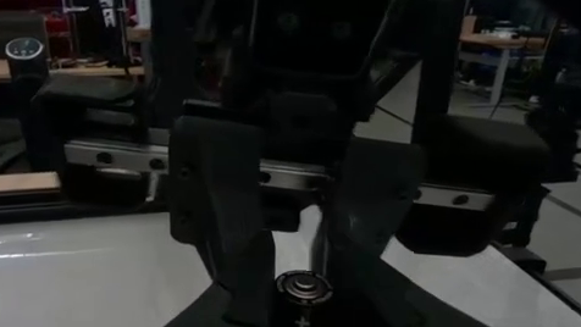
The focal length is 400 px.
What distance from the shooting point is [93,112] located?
145mm

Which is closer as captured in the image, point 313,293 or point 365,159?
point 313,293

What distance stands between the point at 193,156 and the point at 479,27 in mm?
5658

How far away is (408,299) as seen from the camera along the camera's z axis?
6.8 centimetres

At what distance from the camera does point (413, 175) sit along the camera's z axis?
0.486 ft

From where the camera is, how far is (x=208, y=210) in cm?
13.2

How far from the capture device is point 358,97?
0.15 m

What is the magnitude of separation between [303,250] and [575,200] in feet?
8.98

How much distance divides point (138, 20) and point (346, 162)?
103.61 inches

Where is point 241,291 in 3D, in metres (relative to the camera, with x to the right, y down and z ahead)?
(-0.009, 0.023, 0.070)

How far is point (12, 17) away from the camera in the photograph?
280.5 centimetres

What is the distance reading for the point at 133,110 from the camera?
0.477ft

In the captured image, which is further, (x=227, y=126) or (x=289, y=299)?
(x=227, y=126)

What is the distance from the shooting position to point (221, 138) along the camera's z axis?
0.448 feet

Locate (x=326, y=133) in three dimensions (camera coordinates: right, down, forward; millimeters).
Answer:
(14, -12, 158)

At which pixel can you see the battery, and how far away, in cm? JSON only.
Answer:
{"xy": [303, 312], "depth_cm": 8.5}

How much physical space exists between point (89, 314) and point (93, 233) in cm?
15.1

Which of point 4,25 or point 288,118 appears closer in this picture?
point 288,118
